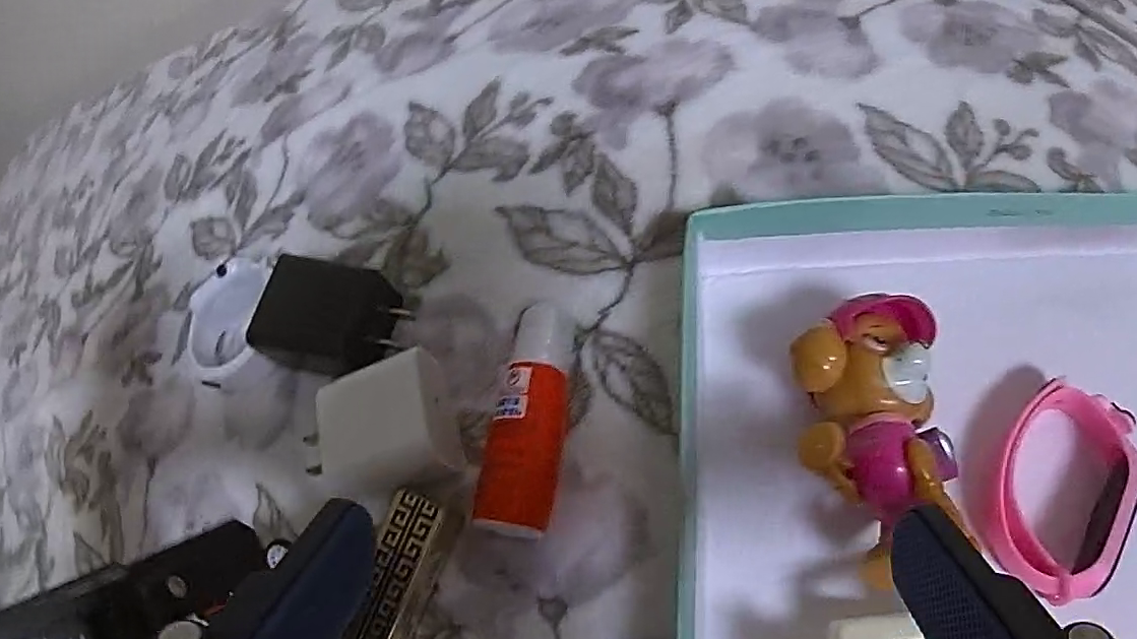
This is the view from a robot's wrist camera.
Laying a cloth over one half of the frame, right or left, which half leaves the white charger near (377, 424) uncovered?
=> right
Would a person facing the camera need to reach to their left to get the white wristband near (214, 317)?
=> no
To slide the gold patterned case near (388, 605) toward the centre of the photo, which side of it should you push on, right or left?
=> left
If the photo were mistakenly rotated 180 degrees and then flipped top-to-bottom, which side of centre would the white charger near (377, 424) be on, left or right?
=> right
